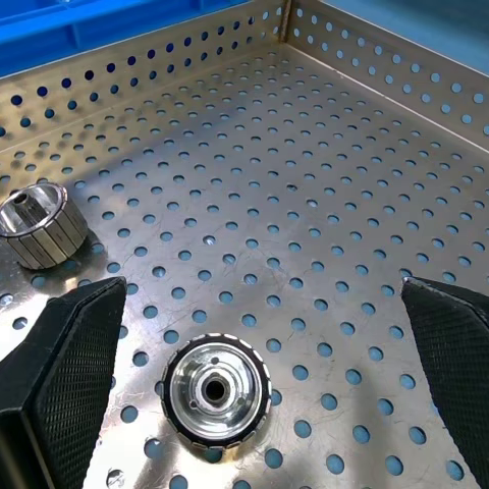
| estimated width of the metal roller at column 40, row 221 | 3.2 centimetres |
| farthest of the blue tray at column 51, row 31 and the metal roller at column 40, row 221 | the blue tray |
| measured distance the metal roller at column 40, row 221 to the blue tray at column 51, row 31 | 11.8 centimetres |
